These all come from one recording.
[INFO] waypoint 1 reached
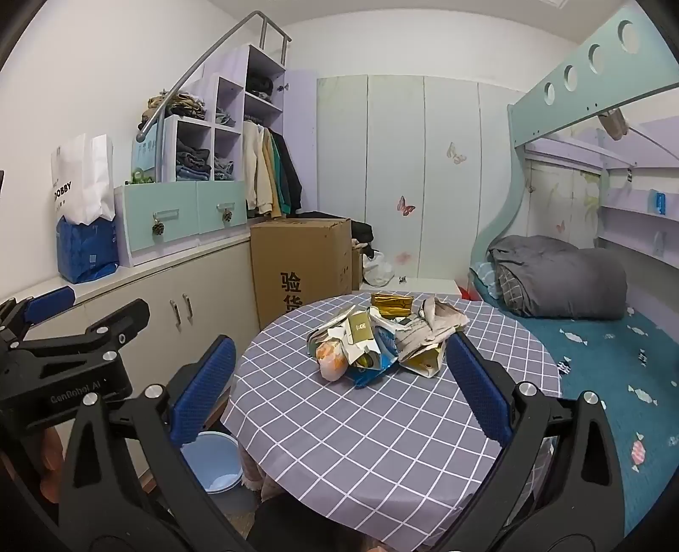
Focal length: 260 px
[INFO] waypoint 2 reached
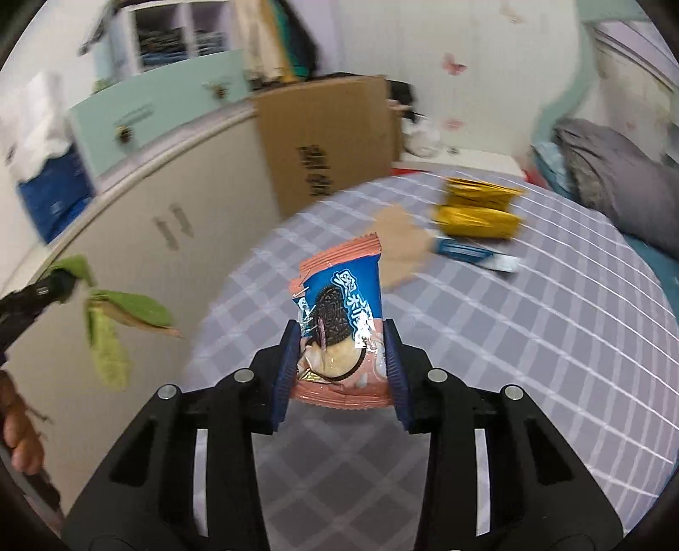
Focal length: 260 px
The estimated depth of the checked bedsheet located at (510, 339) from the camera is 0.17 m.
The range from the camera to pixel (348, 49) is 1.10 m.
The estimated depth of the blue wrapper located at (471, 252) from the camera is 0.23 m.
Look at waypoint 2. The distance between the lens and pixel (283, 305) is 0.22 m.
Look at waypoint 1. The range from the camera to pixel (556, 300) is 0.93 m.
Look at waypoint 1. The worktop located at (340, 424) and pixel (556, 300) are 1.22 m apart.
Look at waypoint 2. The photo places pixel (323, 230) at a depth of 0.30 m.
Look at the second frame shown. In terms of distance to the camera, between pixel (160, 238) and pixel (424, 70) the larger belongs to pixel (424, 70).
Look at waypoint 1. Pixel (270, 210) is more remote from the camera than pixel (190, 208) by 0.43 m.
